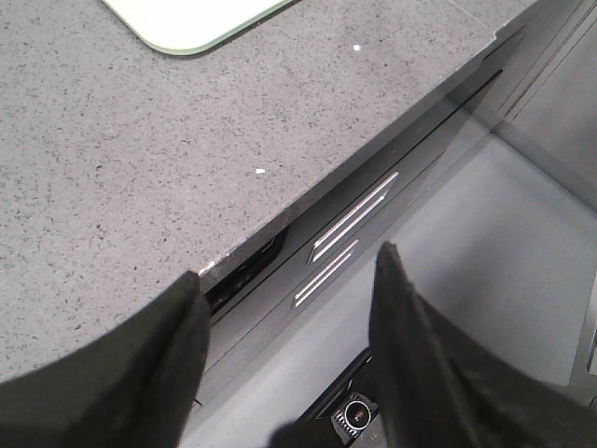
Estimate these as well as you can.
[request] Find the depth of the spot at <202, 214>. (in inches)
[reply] 11.3 in.
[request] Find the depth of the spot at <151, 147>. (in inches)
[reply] 11.9 in.
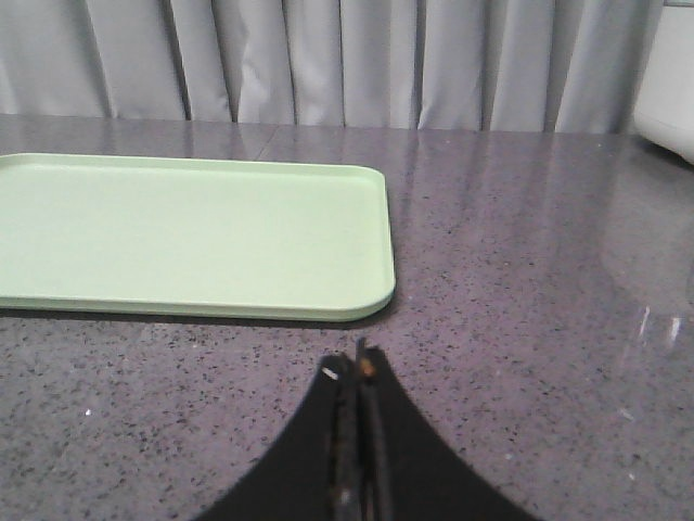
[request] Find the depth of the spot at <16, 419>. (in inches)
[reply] 9.0 in.
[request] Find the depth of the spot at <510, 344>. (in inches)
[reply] 11.2 in.
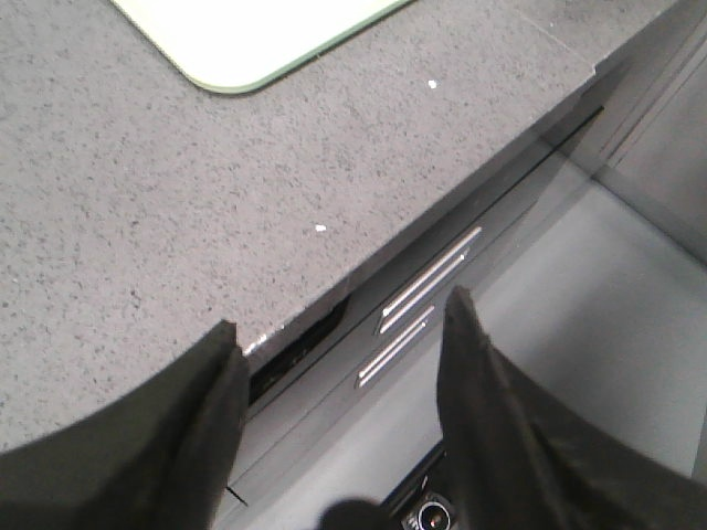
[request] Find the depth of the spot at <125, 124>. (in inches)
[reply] 13.0 in.
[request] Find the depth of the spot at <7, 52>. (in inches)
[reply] 13.8 in.
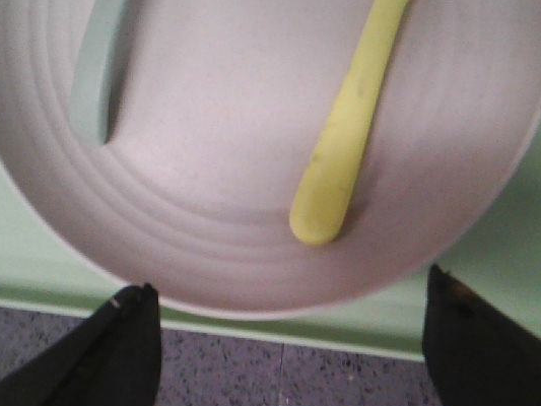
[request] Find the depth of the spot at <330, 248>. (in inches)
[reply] 8.2 in.
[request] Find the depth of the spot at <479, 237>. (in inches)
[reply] 8.4 in.
